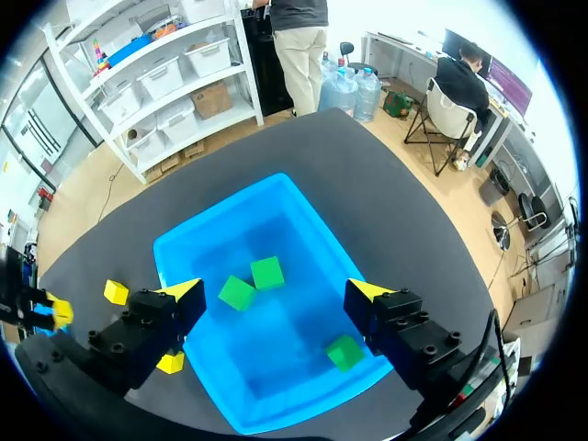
From where the picture was taken, pixel (x=387, y=66) is about 163 centimeters away.
From the lens, pixel (x=307, y=122) is about 36 centimeters away.
The Euclidean distance from pixel (x=387, y=66) to pixel (x=387, y=202) measures 257 centimeters.
Pixel (x=387, y=202) appears at a camera distance of 26 centimeters.
